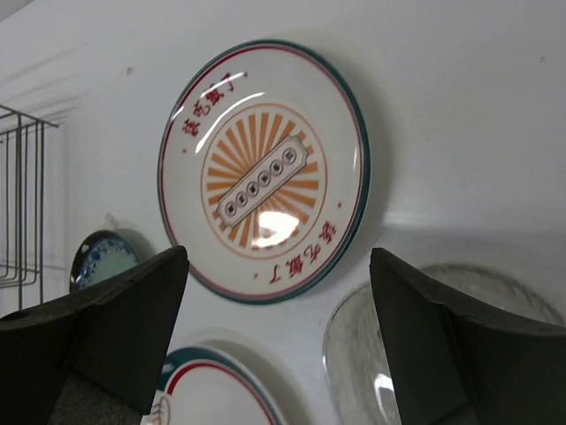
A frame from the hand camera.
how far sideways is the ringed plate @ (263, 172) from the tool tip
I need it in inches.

0.7 inches to the left.

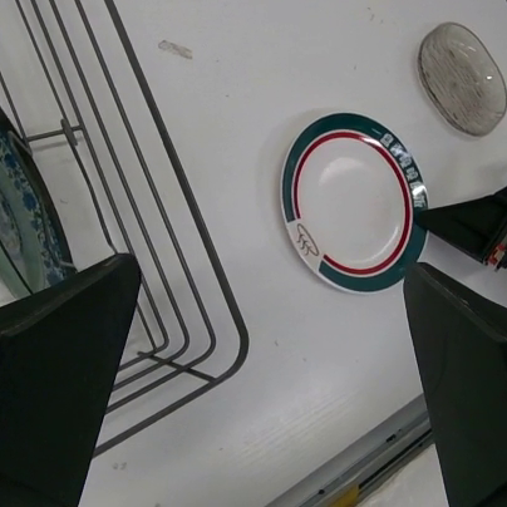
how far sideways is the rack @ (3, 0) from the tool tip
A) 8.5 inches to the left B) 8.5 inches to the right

A

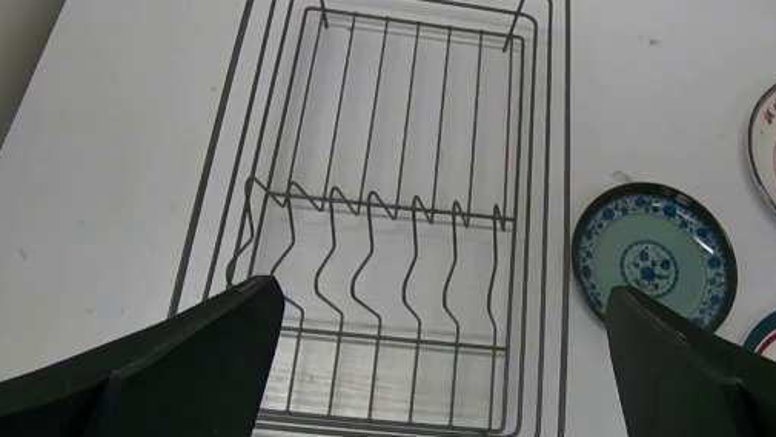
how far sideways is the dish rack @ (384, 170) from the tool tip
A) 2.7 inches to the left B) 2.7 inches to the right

A

